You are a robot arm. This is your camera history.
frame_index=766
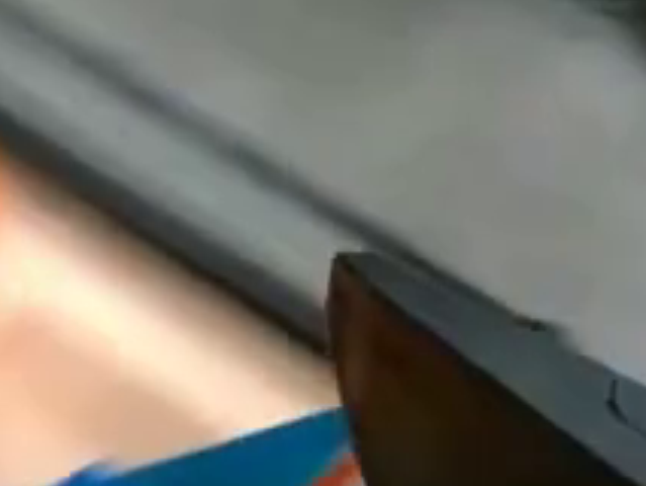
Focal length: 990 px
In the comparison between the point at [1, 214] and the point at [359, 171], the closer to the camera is the point at [1, 214].
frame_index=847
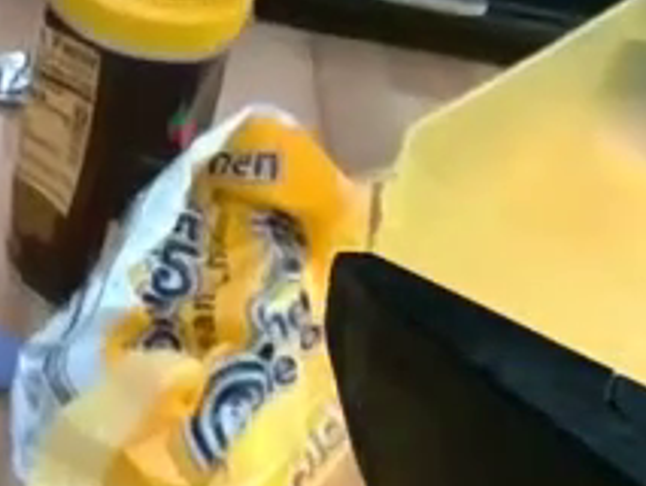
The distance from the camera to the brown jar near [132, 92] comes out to 0.7 ft.
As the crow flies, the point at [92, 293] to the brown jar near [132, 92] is 0.2 ft.
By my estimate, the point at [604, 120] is 1.4 ft from the camera.
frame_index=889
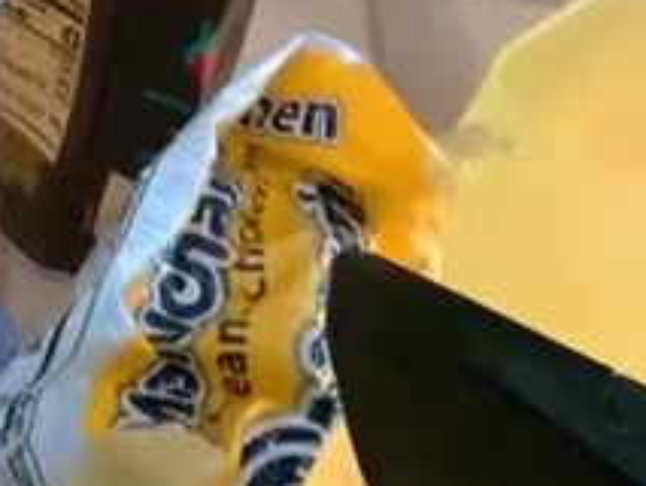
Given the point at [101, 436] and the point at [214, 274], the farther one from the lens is the point at [214, 274].
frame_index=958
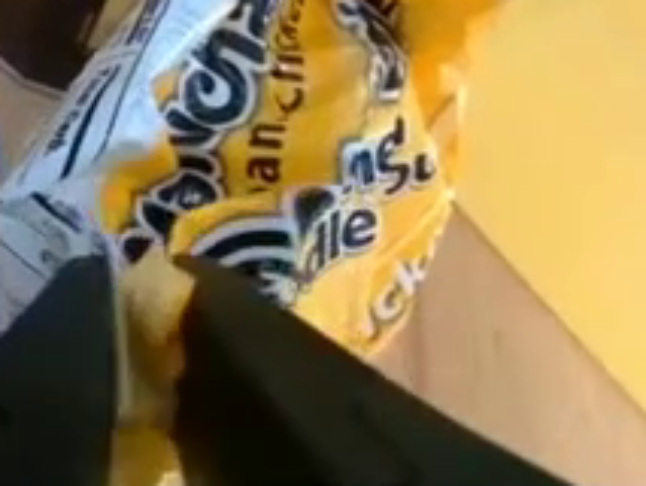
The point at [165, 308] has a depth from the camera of 0.3 ft.
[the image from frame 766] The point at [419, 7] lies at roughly 8.4 ft from the camera.
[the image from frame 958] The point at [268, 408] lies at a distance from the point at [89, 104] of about 0.2 ft.
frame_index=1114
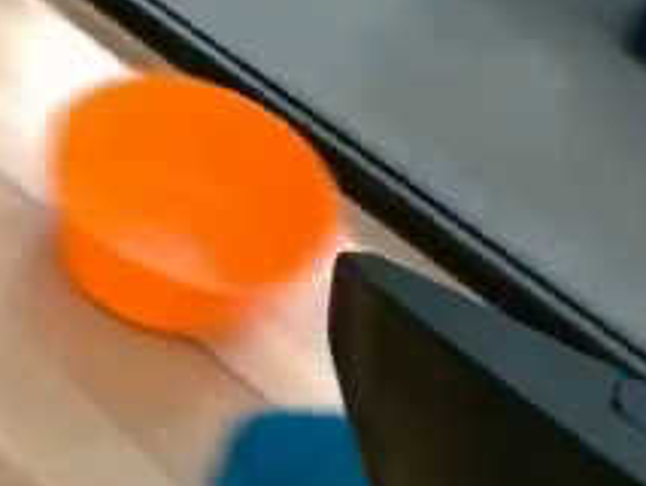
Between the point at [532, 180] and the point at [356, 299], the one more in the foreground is the point at [356, 299].
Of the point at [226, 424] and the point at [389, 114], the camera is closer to the point at [226, 424].
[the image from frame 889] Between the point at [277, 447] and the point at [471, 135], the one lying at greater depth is the point at [471, 135].
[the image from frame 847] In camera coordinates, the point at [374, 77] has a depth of 1.4 ft.
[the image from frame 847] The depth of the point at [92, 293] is 0.6 ft.
